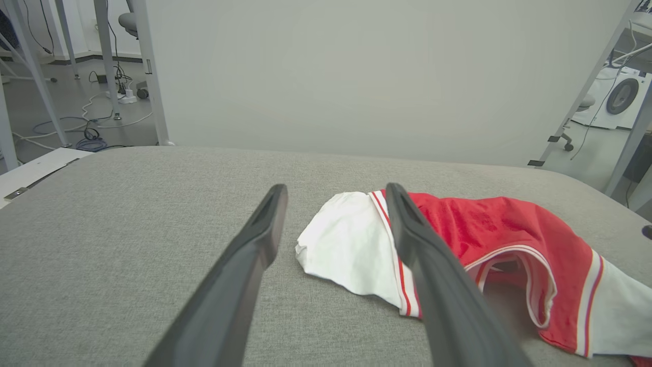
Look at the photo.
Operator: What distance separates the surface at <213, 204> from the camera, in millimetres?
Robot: about 306 mm
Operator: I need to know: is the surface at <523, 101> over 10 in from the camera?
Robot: yep
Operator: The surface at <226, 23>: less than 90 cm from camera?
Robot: yep
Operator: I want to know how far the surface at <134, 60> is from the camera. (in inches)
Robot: about 105.0 in
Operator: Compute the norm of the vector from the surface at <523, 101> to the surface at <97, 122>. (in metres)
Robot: about 1.916 m
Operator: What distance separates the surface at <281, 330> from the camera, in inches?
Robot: about 7.7 in
